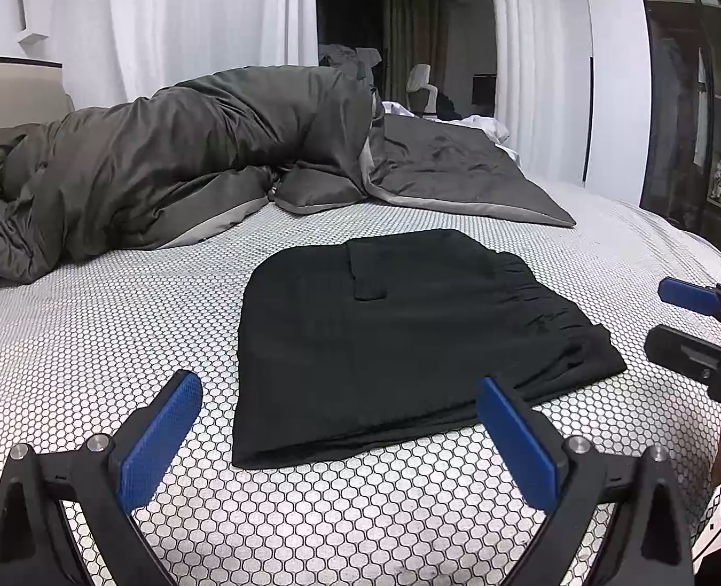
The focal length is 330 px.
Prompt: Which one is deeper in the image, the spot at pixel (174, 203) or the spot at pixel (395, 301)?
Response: spot at pixel (174, 203)

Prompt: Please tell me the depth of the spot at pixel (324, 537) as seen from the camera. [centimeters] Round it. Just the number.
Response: 16

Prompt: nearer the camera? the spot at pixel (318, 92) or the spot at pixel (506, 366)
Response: spot at pixel (506, 366)

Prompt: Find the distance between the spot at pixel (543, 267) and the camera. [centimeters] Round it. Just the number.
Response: 48

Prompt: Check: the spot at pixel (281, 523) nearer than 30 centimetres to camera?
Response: Yes

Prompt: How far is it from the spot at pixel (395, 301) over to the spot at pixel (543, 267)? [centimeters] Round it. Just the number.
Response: 31

